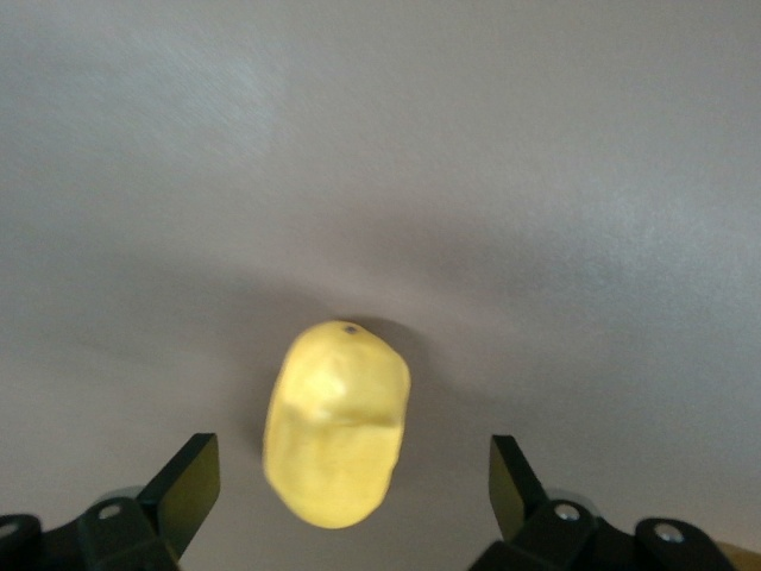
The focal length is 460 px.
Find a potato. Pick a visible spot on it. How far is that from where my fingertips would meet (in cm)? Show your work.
Where the fingertips would meet: at (355, 464), depth ≈ 16.4 cm
Potato: at (339, 416), depth ≈ 15.5 cm
Forward = object depth - fingertip depth = 15.5 - 16.4 = -0.9 cm
Right of the fingertips ≈ -0.5 cm
Down from the fingertips ≈ -2.0 cm
Distance = √(forward² + right² + down²) = √((-0.9)² + (-0.5)² + (-2.0)²) = 2.2 cm
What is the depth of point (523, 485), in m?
0.117
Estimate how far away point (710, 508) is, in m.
0.199
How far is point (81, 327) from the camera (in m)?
0.182
